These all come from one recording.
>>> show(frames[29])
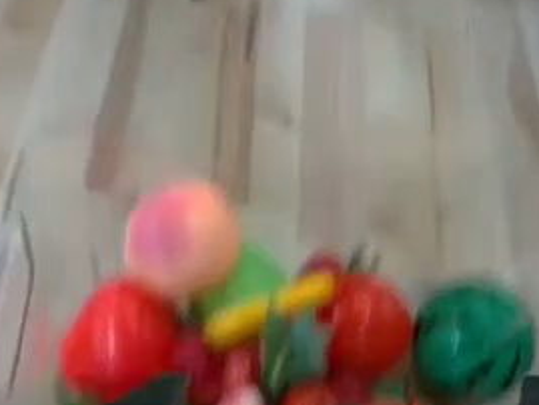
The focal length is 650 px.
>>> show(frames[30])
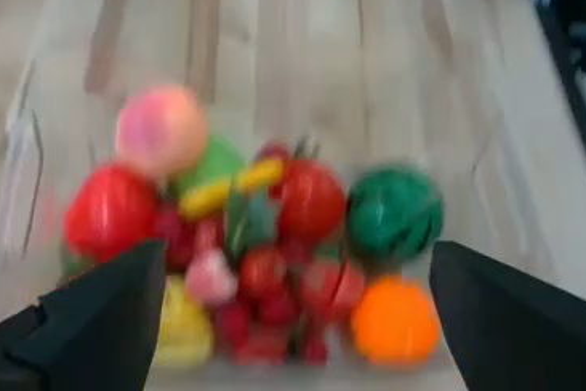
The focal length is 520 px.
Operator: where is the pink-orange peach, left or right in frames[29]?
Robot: left
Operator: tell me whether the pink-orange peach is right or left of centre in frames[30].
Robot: left
